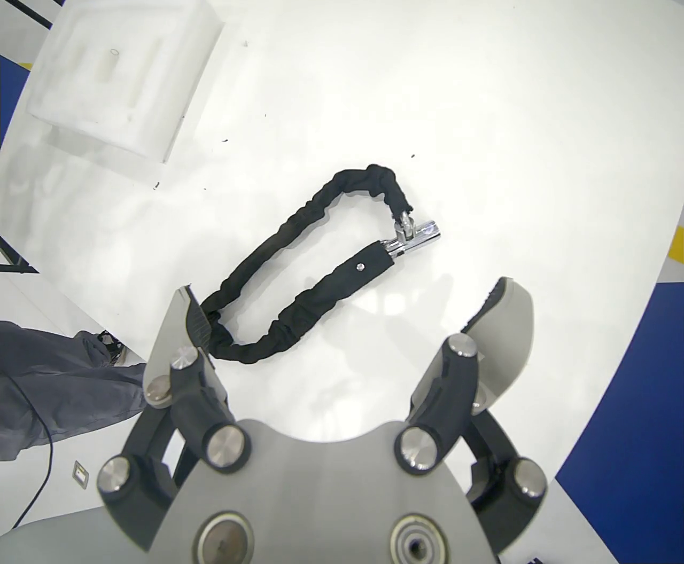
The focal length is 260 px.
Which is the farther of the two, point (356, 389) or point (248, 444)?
point (356, 389)

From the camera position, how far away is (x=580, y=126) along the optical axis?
8.25 inches

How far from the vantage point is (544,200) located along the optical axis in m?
0.215

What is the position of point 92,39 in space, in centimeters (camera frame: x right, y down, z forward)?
(-35.1, -33.7, 34.0)

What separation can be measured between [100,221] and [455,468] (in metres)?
0.522

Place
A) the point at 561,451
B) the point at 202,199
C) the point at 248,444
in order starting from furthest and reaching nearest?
the point at 202,199 → the point at 561,451 → the point at 248,444

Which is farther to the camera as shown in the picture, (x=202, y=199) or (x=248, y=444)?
(x=202, y=199)

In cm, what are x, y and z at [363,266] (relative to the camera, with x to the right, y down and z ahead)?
(3.0, -0.2, 24.2)

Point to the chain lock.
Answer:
[320,289]

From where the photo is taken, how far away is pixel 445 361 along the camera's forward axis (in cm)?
7.7

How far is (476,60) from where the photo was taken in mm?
236

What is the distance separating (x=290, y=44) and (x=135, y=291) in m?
0.362

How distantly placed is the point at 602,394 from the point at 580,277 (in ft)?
0.334

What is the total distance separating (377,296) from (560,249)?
166 mm

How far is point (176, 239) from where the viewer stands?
0.317m

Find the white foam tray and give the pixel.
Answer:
(192, 70)

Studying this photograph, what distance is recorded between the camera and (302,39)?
287mm

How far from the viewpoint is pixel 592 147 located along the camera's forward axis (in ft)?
0.677

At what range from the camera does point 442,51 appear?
0.246 metres

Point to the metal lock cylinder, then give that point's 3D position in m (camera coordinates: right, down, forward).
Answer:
[417, 237], at (0.077, -0.028, 0.231)
